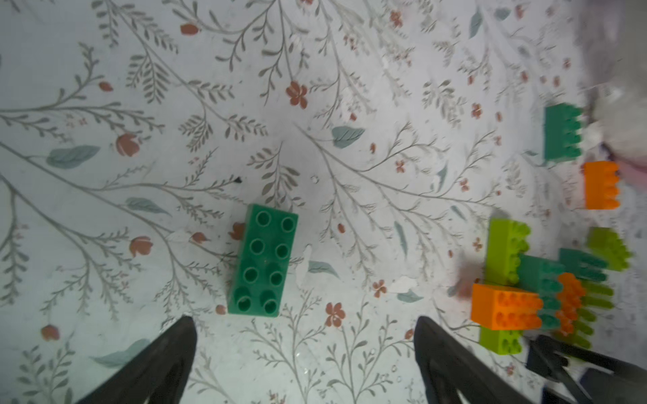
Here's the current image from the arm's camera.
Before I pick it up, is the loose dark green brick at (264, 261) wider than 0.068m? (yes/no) no
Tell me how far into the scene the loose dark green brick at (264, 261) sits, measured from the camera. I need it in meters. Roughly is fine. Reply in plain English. 0.14m from the camera.
